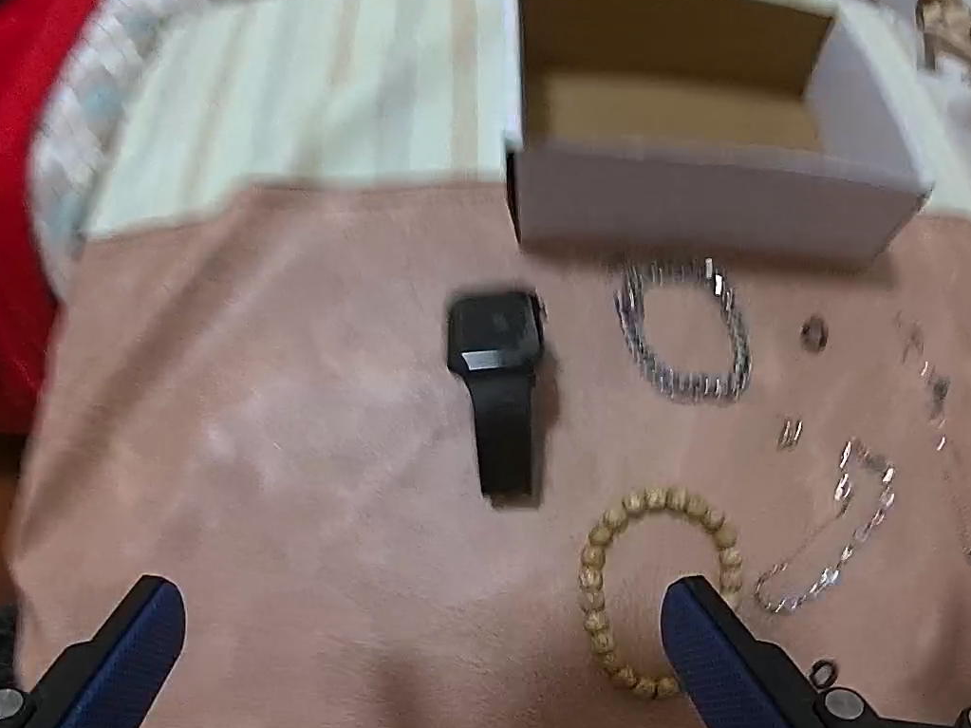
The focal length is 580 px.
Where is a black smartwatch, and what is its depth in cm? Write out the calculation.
Location: (492, 328)
Edge pixels: (495, 290), (495, 495)
Size in pixels = 495 - 290 = 205 px
True size ≈ 7.2 cm
Depth = focal length × true size / size in pixels = 580 × 7.2 / 205 = 20.4 cm
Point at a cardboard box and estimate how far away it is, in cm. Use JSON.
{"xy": [671, 114], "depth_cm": 25.7}
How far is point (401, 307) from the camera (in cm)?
25.4
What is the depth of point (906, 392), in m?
0.202
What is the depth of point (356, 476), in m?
0.237
